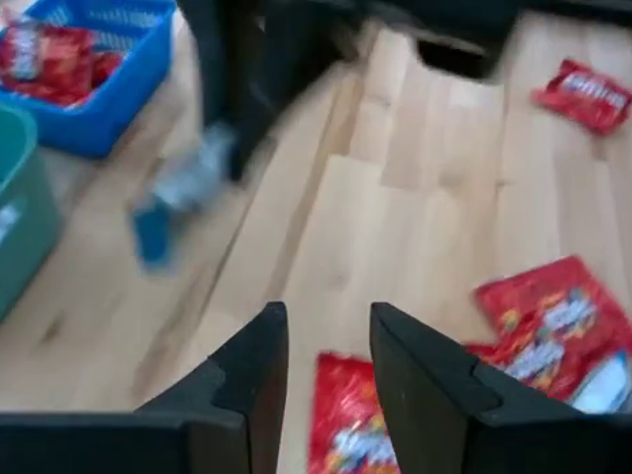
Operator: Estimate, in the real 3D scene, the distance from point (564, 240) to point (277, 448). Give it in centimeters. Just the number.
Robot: 30.6
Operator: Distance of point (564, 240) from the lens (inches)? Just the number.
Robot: 12.8
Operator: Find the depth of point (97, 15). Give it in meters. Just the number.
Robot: 0.387
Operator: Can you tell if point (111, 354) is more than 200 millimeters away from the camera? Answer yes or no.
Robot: yes
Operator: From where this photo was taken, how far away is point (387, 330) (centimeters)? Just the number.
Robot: 9.0
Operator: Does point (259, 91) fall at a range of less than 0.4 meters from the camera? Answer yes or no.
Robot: yes
